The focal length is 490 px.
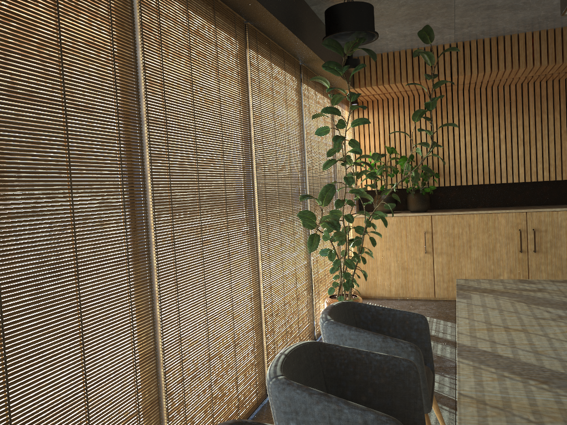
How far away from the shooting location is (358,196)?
5.97 meters

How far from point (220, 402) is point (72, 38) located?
2.36 metres

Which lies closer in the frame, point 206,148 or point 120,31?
point 120,31

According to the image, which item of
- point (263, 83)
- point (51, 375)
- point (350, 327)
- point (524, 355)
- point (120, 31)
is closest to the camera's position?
point (51, 375)

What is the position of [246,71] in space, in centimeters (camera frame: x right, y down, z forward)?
(-29, -112, 387)

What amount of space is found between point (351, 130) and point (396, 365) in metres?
5.76

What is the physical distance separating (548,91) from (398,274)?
3.39m

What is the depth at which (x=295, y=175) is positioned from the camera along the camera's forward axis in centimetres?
496

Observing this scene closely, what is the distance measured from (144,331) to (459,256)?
5.51 metres

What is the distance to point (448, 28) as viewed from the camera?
5739mm

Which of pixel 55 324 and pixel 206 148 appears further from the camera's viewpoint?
pixel 206 148

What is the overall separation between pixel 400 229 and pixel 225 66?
4485 mm

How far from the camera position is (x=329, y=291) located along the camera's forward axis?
5585mm

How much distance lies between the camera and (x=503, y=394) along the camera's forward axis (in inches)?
70.2

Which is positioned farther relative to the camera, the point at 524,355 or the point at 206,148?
the point at 206,148

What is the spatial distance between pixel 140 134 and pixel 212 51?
1.10 m

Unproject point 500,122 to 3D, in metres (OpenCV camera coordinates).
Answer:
(3.20, -1.34, 7.25)

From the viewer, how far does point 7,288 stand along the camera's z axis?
5.74 ft

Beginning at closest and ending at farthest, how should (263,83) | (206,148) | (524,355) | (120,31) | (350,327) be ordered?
1. (524,355)
2. (120,31)
3. (350,327)
4. (206,148)
5. (263,83)

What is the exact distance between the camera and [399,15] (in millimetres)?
5210

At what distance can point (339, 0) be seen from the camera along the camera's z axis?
15.4ft

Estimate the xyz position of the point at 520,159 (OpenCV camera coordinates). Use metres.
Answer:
(3.47, -0.78, 7.19)

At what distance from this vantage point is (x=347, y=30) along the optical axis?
428 cm
